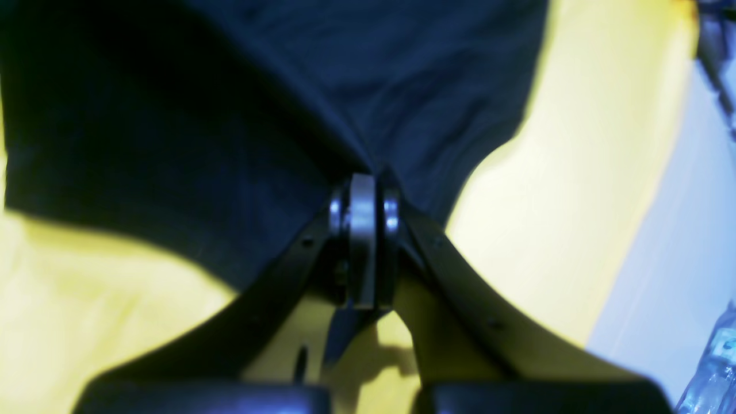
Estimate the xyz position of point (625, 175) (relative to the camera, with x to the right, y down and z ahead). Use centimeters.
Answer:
(28.0, -3.6, 34.2)

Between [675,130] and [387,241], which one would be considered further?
[675,130]

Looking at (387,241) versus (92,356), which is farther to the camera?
(92,356)

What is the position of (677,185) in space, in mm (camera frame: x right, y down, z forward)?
(378, -27, 381)

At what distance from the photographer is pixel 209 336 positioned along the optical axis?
53mm

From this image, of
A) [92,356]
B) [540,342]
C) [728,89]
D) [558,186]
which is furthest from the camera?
[728,89]

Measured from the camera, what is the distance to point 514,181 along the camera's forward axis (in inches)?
11.05

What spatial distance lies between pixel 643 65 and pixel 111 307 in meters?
0.541

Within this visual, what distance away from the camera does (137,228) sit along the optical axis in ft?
0.514

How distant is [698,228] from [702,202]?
0.036 metres

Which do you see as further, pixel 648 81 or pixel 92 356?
pixel 648 81

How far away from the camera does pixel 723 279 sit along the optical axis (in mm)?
420

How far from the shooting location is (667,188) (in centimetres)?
37.4

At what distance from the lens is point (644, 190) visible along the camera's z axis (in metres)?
0.355

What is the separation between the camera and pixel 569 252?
1.000 ft

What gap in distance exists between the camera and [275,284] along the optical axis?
0.067m

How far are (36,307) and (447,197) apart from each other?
0.237m

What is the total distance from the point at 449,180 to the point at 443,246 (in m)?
0.149

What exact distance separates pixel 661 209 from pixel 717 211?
0.136 m

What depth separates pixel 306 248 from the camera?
0.263 feet

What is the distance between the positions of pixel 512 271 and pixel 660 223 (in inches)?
9.37

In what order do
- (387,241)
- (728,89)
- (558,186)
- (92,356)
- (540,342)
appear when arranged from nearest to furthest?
(540,342), (387,241), (92,356), (558,186), (728,89)

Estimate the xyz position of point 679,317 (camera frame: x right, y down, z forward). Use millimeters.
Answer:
(378, 134, 377)
